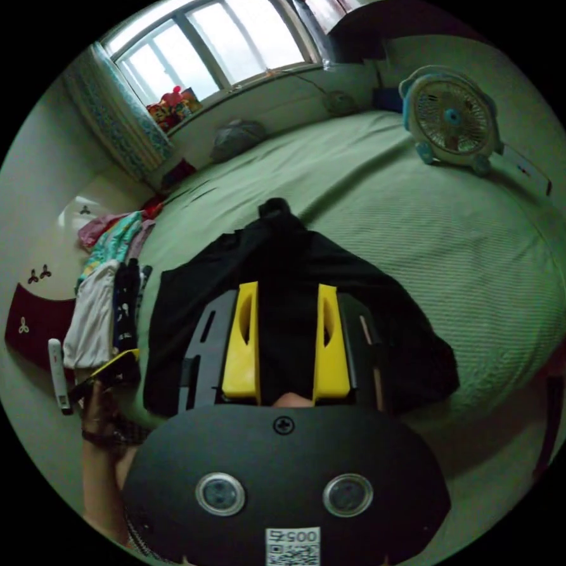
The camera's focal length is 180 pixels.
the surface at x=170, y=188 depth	144.2cm
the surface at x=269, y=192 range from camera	55.0cm
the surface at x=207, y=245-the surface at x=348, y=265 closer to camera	The surface at x=348, y=265
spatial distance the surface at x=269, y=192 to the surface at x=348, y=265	40.6cm
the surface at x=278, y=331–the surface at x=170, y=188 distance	190.1cm
